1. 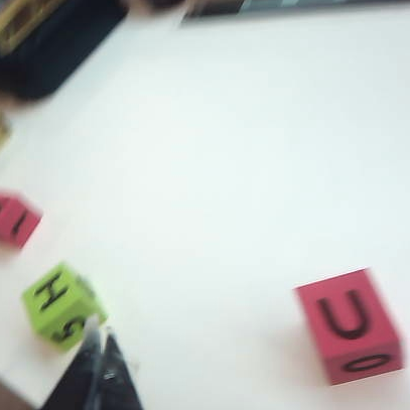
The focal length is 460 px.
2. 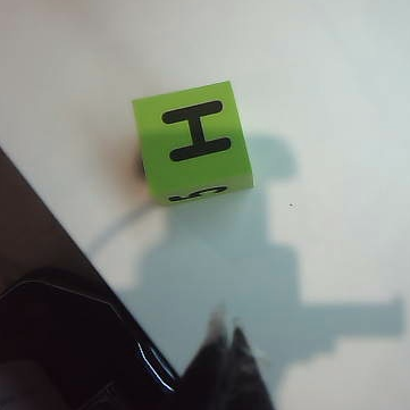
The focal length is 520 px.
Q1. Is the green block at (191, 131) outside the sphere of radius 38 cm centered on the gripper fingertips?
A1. no

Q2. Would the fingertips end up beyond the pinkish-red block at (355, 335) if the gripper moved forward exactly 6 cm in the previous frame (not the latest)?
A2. no

